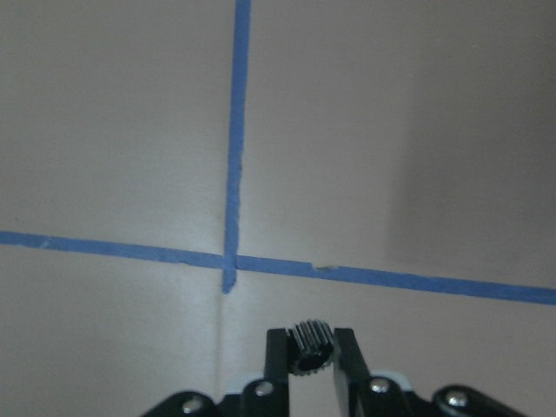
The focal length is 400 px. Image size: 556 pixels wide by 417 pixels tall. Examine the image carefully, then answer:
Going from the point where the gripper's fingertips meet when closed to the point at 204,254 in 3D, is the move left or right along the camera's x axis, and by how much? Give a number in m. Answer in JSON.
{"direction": "left", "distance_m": 0.063}

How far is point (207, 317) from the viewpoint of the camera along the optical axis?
0.280 m

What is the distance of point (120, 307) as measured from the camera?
29.1cm

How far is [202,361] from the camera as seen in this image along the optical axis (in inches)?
11.22

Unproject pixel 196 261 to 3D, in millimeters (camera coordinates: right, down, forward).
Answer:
(-57, 36, 276)

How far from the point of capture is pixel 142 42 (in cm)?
26.4

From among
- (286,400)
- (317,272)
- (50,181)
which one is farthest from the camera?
(50,181)

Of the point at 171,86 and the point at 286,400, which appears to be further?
the point at 171,86

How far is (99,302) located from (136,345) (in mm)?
41

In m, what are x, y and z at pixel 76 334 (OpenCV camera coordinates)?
(-0.152, 0.093, 0.300)

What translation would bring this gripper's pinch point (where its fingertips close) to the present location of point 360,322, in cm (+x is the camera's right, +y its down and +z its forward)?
(4.1, 1.7, 10.2)

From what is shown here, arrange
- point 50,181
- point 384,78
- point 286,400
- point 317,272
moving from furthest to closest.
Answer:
point 50,181
point 317,272
point 384,78
point 286,400

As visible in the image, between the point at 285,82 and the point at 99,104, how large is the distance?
12.8cm

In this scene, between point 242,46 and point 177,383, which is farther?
point 177,383

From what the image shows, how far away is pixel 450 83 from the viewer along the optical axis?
0.236 metres

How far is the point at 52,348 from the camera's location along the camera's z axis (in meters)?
0.305

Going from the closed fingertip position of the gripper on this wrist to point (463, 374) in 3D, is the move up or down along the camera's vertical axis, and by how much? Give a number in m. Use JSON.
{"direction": "down", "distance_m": 0.048}

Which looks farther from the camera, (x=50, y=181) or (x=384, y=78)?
(x=50, y=181)

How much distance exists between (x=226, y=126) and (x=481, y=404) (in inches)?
8.19

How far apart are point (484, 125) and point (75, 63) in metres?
0.266

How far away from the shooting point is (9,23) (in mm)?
278

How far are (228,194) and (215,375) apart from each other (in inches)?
5.09

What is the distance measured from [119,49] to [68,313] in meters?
0.193

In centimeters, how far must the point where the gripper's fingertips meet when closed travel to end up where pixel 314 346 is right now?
0.9

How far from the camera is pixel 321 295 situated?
0.265m

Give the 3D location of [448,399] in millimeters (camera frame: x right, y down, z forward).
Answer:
(44, 49, 104)

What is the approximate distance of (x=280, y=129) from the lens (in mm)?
256
